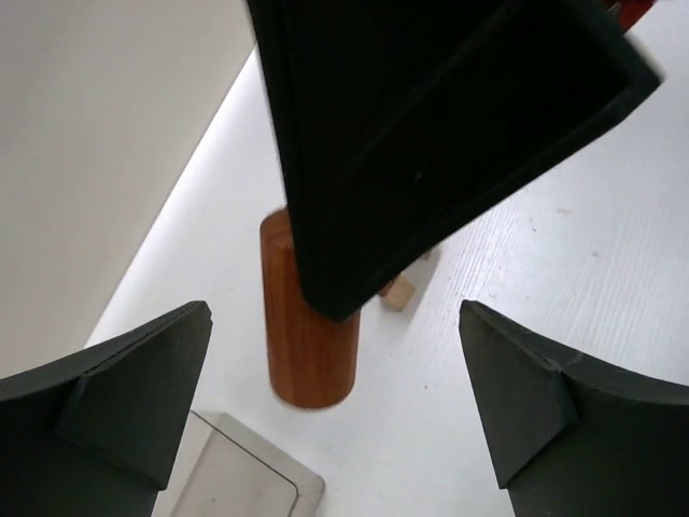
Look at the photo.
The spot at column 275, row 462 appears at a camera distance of 406 millimetres.
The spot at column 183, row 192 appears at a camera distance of 651 millimetres.
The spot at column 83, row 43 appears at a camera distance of 498 millimetres.
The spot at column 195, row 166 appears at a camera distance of 661 millimetres.
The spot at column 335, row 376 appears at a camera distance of 132 millimetres.
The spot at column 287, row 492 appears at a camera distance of 434 millimetres.
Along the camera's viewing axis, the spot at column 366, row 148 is 81 millimetres out.
